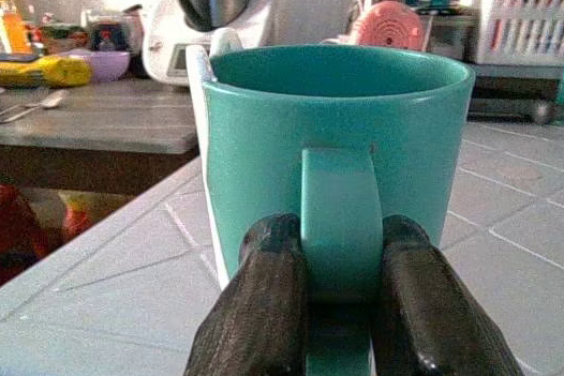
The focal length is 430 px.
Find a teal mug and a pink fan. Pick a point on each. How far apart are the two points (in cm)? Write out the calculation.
Teal mug: at (335, 135), depth ≈ 9.6 cm
Pink fan: at (389, 24), depth ≈ 75.6 cm
Offset across the image ≈ 35.3 cm
Depth offset = 75.6 - 9.6 = 66.0 cm
Distance = √(offset across the image² + depth offset²) = √(35.3² + 66.0²) = 74.8 cm
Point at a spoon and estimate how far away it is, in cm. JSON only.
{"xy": [52, 101], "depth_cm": 79.2}
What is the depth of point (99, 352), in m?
0.21
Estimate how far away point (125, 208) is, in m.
0.38
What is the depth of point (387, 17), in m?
0.75
